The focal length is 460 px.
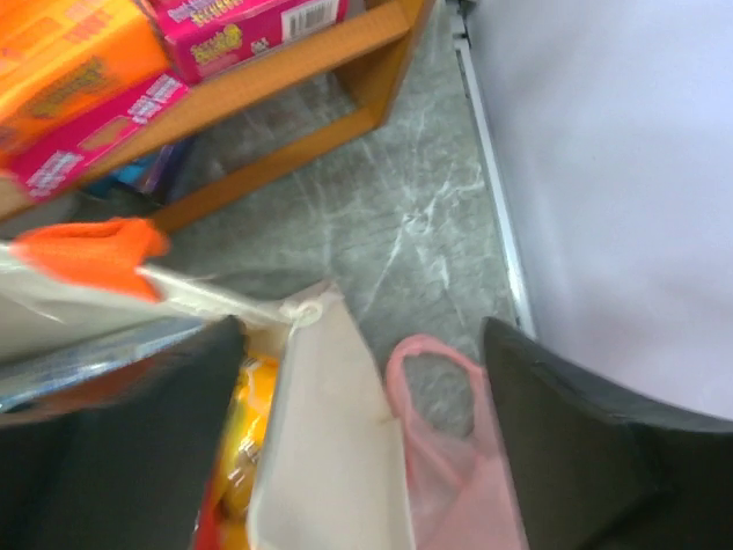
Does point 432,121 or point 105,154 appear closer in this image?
point 105,154

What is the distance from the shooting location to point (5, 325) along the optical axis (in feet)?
0.83

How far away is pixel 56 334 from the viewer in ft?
0.90

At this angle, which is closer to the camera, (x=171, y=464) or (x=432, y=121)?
(x=171, y=464)

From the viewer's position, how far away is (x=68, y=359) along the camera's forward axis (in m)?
0.27

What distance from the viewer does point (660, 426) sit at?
2.45 inches

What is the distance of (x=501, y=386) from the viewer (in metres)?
0.13

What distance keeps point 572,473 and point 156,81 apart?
26.3 cm

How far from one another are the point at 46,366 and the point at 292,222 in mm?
211

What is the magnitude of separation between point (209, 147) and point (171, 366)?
34.6cm

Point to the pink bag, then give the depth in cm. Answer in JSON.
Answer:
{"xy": [444, 461], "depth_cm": 39.9}

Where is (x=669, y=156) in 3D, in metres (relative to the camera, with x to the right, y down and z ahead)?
(0.191, -0.074, 0.279)

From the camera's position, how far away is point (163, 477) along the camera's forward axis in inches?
3.85

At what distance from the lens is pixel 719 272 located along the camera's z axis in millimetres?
260

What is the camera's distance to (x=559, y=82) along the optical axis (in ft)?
1.21

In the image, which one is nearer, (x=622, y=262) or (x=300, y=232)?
(x=622, y=262)

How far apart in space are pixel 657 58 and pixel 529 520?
0.29 metres

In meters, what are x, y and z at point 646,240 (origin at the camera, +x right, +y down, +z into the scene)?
(0.194, -0.024, 0.308)
